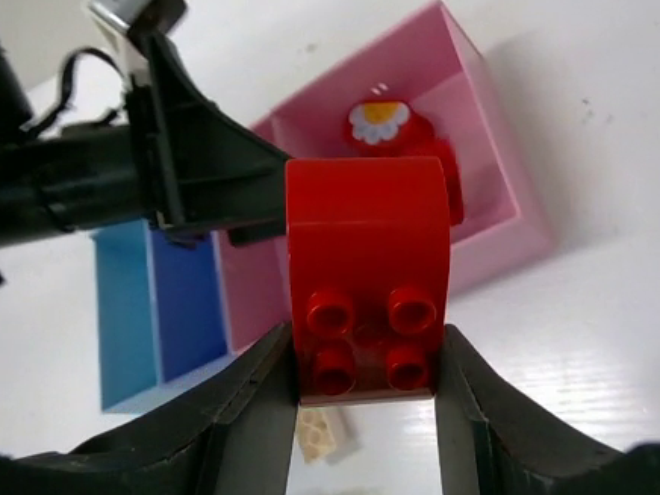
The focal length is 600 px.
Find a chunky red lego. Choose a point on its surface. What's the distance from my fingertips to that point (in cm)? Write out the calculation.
Where the fingertips would meet: at (366, 338), depth: about 14.9 cm
Chunky red lego: at (368, 220), depth: about 11.4 cm
Ahead = object depth - fingertip depth = 11.4 - 14.9 = -3.5 cm
Right of the fingertips: about 0.2 cm
Down from the fingertips: about -2.7 cm
Distance = sqrt(ahead^2 + right^2 + down^2) = sqrt((-3.5)^2 + 0.2^2 + (-2.7)^2) = 4.4 cm
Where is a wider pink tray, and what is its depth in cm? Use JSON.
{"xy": [426, 61], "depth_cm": 42.8}
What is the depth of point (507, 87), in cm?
42.6
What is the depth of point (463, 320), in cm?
40.4
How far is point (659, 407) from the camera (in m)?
0.330
